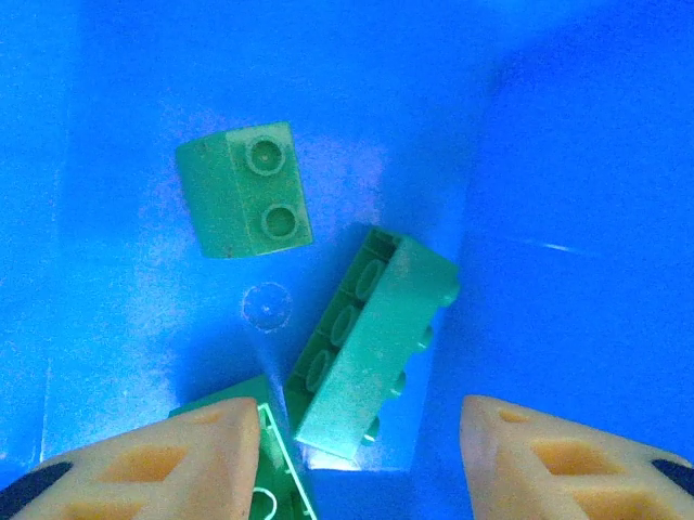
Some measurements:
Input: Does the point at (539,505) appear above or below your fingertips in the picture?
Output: below
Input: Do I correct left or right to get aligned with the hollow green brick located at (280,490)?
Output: left
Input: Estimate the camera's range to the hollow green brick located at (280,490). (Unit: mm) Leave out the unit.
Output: 123
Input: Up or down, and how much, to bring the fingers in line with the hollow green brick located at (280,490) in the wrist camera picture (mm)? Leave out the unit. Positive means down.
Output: 42
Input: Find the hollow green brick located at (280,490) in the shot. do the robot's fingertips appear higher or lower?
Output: higher
